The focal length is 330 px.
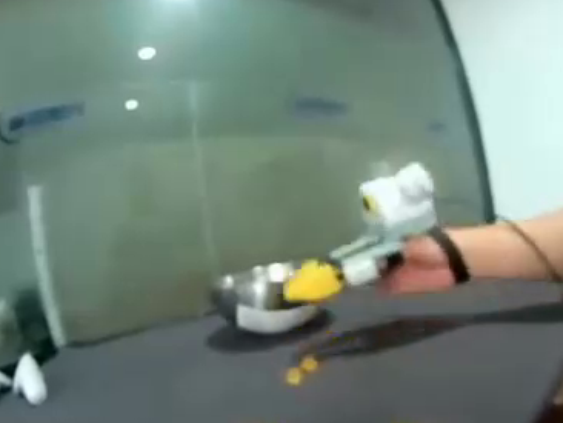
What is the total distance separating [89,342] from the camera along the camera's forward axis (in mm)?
613

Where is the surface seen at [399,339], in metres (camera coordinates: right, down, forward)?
(0.139, 0.151, 0.349)

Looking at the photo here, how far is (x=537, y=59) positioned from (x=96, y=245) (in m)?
1.845

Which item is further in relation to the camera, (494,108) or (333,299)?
(494,108)

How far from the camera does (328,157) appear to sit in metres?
1.009

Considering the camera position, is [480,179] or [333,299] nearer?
[333,299]

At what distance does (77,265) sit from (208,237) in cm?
33.9

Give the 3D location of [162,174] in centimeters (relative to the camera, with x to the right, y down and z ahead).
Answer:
(-29.4, -9.9, 76.5)

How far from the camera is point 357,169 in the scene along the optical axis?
1.055 metres

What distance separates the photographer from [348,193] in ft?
3.372

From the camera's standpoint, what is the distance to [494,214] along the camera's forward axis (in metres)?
1.394

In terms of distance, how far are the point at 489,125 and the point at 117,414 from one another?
176.6cm

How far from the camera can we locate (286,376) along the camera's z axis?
1.028 ft

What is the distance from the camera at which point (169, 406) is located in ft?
0.909

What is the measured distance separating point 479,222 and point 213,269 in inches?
50.18

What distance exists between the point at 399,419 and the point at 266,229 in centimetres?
71.0

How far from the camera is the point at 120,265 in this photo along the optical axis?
0.697m

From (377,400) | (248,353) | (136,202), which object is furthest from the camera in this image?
(136,202)

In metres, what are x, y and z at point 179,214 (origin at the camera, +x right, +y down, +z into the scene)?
(-0.252, 0.000, 0.777)

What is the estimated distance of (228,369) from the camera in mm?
356

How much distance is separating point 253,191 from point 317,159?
238 millimetres

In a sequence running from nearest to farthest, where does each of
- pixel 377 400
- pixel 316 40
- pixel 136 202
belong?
pixel 377 400 → pixel 136 202 → pixel 316 40

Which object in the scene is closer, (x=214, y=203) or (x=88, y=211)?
(x=88, y=211)
